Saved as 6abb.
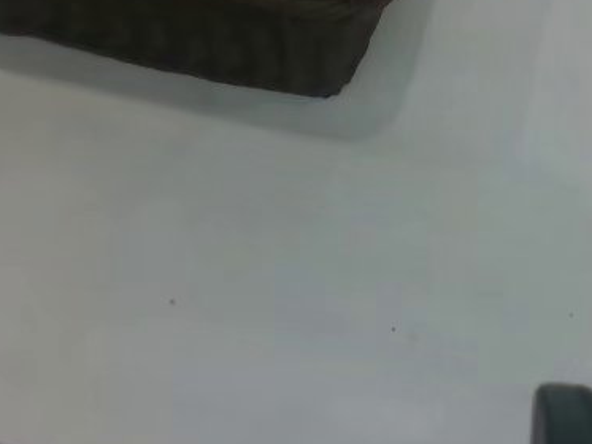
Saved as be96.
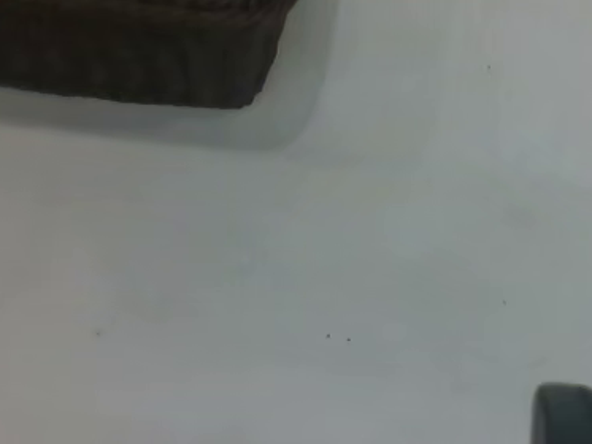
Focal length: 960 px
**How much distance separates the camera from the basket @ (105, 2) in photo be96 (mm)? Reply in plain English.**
From the lens, the basket @ (105, 2) in photo be96 is about 419 mm away.

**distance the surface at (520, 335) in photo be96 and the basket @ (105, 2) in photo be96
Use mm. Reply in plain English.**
The real-world distance between the surface at (520, 335) in photo be96 and the basket @ (105, 2) in photo be96 is approximately 241 mm.

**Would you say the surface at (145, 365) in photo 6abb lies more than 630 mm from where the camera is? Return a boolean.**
False

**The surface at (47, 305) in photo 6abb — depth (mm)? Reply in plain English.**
The surface at (47, 305) in photo 6abb has a depth from the camera of 469 mm.

